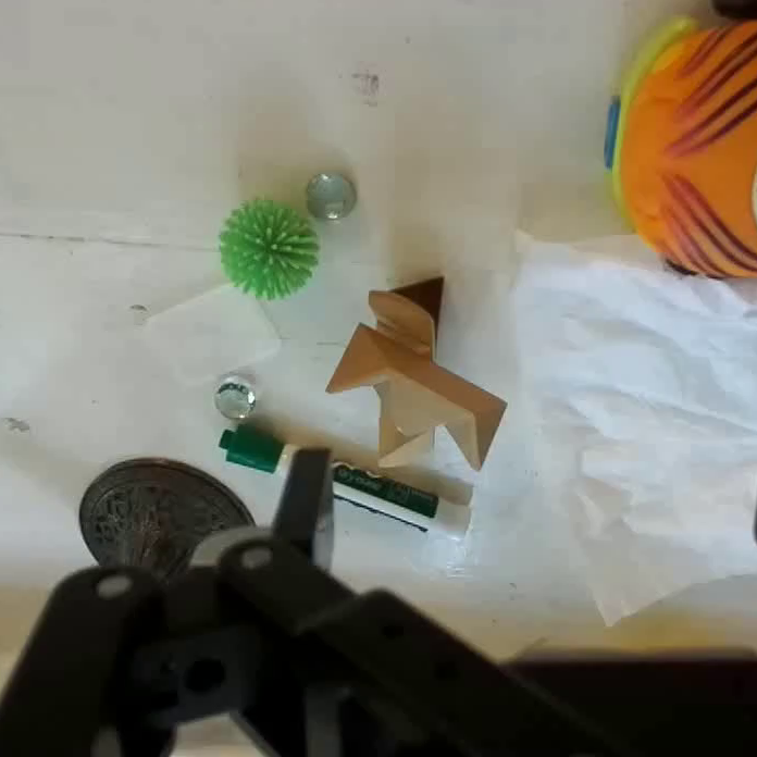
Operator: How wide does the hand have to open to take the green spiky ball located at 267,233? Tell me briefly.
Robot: Something like 3.7 cm.
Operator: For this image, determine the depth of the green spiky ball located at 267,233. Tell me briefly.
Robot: Roughly 29.7 cm from the viewpoint.
